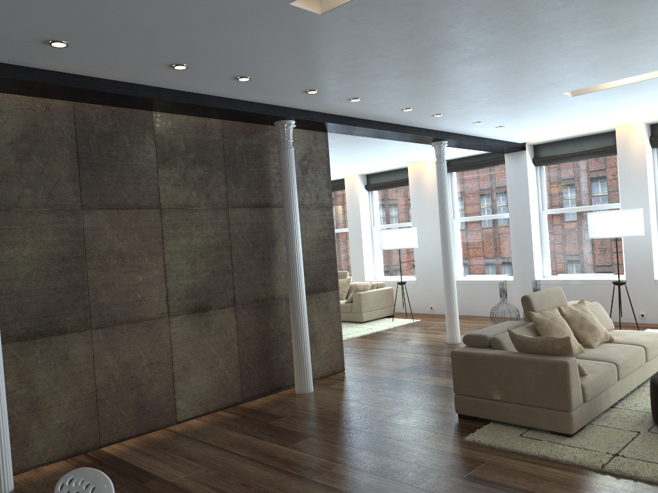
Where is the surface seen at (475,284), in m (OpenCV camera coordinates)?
(2.71, 0.71, 10.52)

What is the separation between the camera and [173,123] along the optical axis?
5.39m

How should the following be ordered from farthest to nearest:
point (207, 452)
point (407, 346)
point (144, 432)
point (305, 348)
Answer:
point (407, 346) > point (305, 348) > point (144, 432) > point (207, 452)

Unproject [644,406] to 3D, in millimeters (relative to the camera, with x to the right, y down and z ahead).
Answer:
(2637, 1339, 4758)

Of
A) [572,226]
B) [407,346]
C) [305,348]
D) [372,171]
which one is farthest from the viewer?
[372,171]

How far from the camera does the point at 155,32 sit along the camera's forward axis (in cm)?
362

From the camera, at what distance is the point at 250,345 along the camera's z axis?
19.4ft

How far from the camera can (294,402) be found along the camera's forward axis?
5.73 meters

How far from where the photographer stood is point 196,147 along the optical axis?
5.56 metres

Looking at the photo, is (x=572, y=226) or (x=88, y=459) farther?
(x=572, y=226)

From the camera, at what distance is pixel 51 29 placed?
136 inches

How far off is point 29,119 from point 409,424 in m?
3.95

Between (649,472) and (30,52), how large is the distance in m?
4.81

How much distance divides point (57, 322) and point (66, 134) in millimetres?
1535

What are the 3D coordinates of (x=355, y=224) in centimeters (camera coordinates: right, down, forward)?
(59, -47, 1252)

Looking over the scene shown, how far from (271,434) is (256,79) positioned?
118 inches

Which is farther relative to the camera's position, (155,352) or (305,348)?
(305,348)

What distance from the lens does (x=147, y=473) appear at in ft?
13.6

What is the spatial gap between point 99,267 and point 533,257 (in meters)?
7.31

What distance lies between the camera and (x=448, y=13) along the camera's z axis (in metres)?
3.66

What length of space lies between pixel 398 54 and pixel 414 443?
2999 mm

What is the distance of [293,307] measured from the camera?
6035mm
